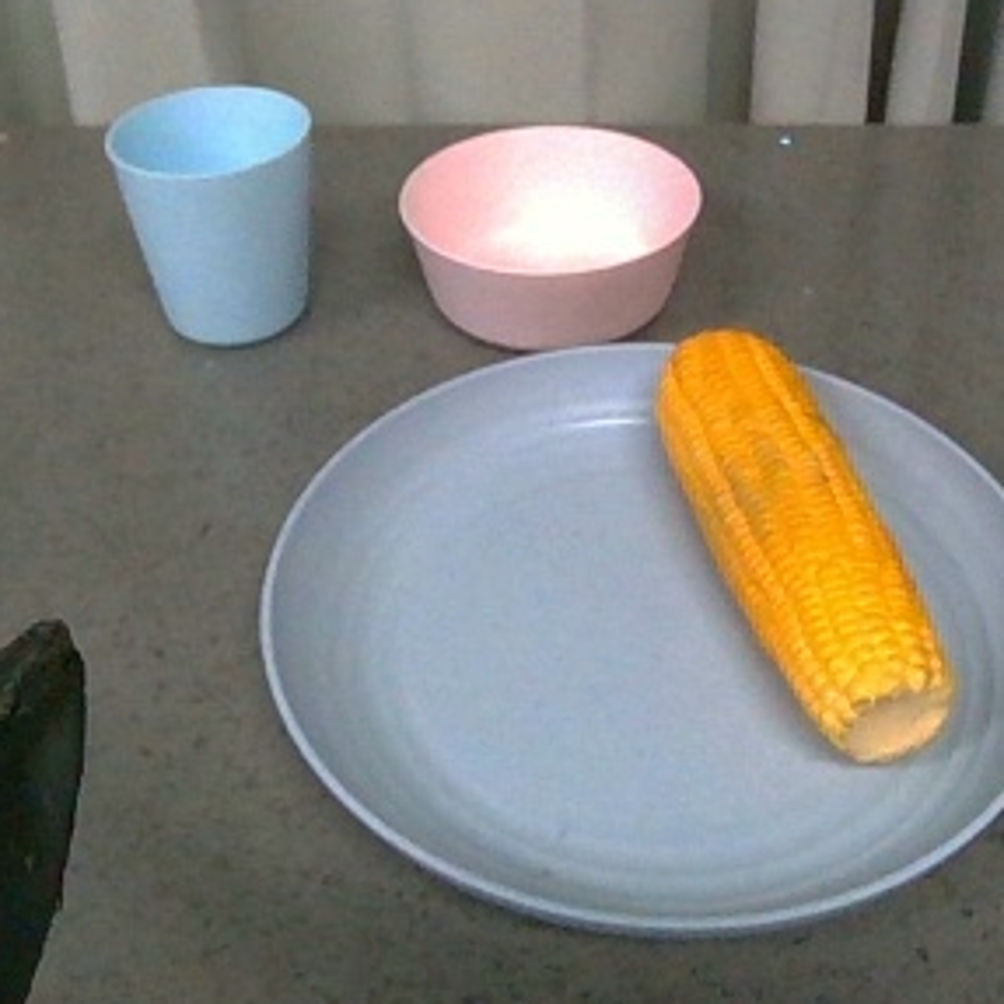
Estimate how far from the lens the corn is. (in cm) 38.4 cm
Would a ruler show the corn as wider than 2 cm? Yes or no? Yes
